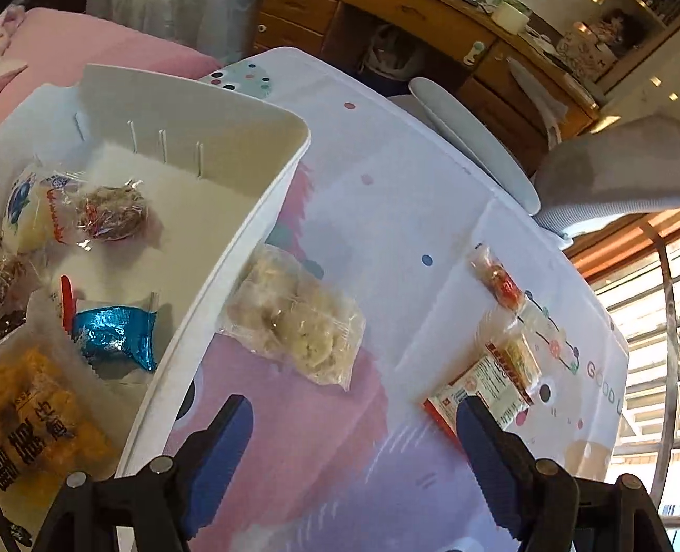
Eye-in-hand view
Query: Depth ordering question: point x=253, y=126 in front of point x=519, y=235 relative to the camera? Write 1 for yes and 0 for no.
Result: 1
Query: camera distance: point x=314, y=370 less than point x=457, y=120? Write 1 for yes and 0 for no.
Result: 1
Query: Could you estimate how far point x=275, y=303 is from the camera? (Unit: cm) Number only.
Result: 18.6
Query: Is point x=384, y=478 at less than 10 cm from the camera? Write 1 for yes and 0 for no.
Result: 0
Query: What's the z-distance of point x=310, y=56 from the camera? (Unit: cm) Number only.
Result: 36.5
